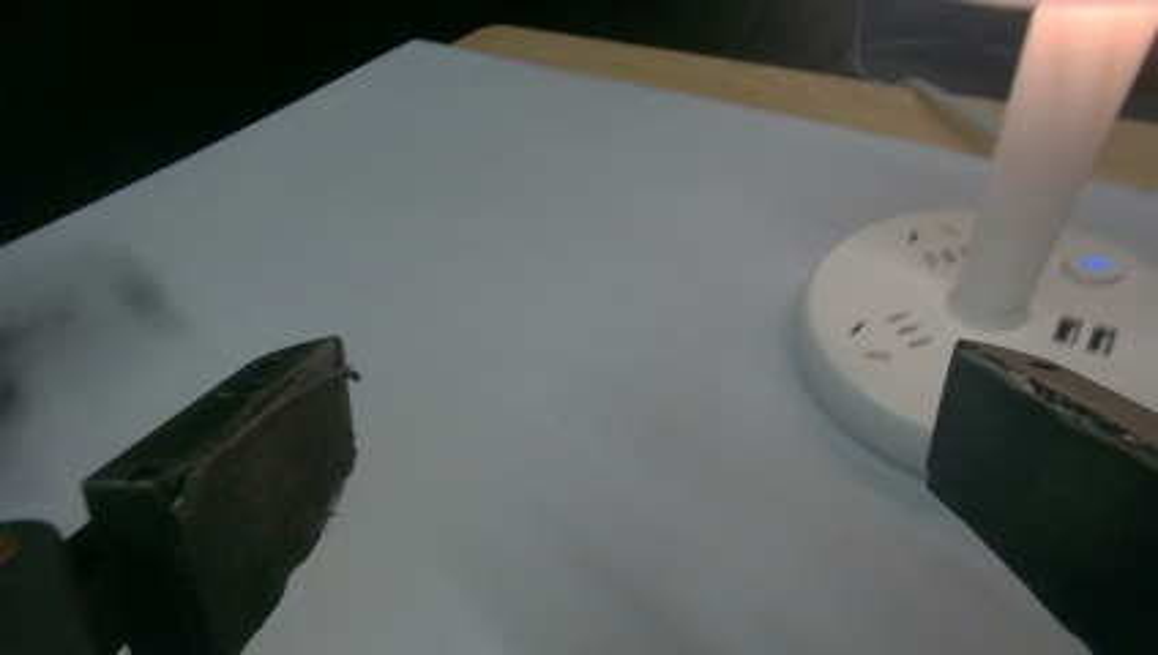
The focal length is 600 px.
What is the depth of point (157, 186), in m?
0.482
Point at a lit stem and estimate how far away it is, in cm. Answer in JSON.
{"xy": [1055, 151], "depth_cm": 15.1}
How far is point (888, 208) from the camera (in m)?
0.291
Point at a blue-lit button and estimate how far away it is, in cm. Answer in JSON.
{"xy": [1093, 266], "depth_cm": 20.1}
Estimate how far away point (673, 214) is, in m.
0.323
